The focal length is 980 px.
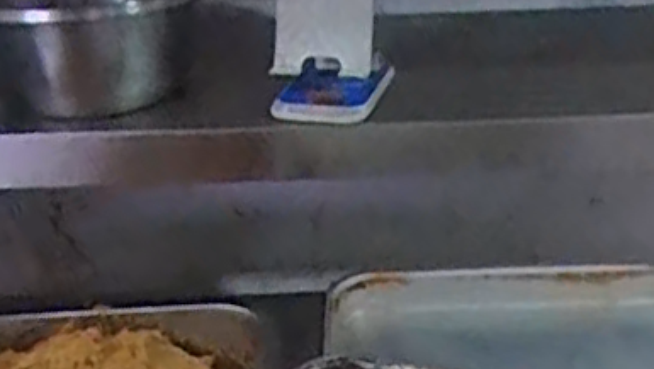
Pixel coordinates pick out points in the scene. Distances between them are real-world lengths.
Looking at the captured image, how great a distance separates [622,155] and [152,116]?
0.503 meters

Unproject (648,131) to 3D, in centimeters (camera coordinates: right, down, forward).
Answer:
(32.9, -5.4, 99.5)

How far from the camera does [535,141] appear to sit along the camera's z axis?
97.1 cm

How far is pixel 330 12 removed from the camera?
0.705 metres

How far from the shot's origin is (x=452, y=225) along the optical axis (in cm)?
103.2

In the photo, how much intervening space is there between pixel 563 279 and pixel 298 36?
0.270m

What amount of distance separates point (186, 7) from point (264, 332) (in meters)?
0.254

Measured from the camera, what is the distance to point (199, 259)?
107.8cm

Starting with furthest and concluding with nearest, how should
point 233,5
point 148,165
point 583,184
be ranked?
point 583,184
point 233,5
point 148,165

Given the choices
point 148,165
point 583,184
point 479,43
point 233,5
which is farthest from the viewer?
point 583,184

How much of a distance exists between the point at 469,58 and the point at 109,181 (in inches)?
14.68

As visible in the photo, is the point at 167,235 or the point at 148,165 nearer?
the point at 148,165

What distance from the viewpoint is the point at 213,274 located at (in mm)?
1107

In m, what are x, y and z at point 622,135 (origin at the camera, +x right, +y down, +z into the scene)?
(0.302, -0.050, 0.994)

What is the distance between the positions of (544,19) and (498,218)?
0.219 metres

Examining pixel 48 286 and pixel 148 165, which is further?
pixel 48 286

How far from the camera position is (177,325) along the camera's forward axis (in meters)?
0.748

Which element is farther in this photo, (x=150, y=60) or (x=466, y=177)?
(x=466, y=177)

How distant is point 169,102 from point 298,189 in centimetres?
28.4

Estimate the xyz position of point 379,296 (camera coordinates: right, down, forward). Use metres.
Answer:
(0.039, 0.083, 0.727)

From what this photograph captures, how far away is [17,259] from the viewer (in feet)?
3.268

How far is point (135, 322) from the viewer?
73.4 cm

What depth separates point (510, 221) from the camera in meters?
1.043
